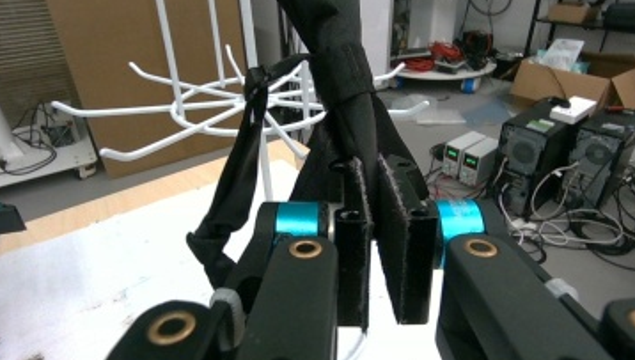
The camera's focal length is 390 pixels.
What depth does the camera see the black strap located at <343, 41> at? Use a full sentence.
Seen from the camera, the black strap located at <343, 41> lies at a depth of 0.11 metres.
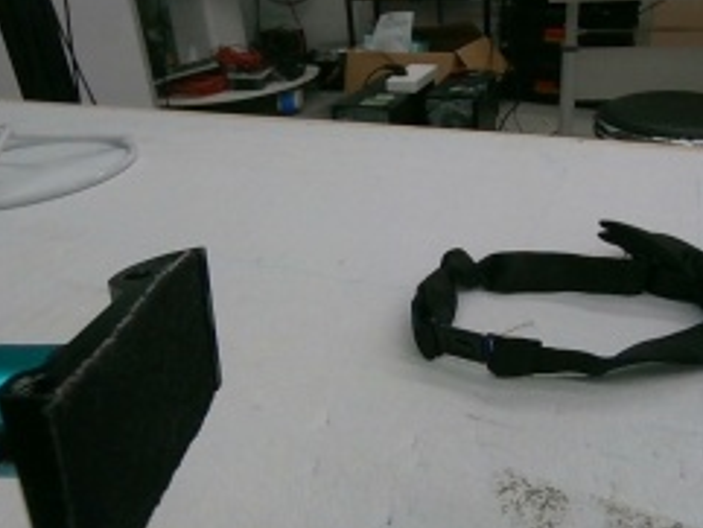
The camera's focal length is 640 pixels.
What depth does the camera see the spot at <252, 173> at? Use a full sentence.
Seen from the camera, the spot at <252, 173> lies at a depth of 0.39 metres.
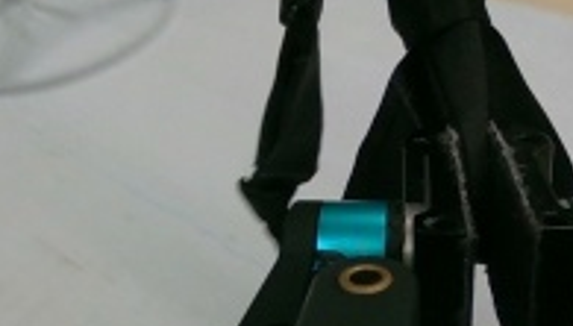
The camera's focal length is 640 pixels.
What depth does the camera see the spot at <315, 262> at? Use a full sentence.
Seen from the camera, the spot at <315, 262> lies at a depth of 0.08 metres.
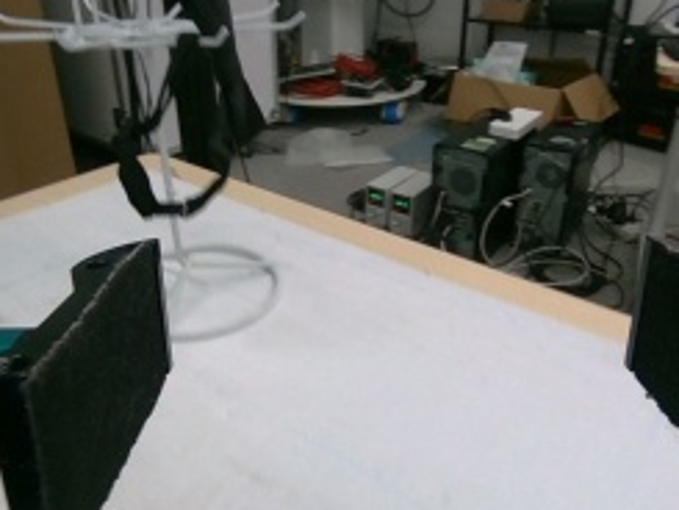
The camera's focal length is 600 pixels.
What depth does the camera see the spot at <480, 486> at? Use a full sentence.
Seen from the camera, the spot at <480, 486> lies at a depth of 0.32 metres.
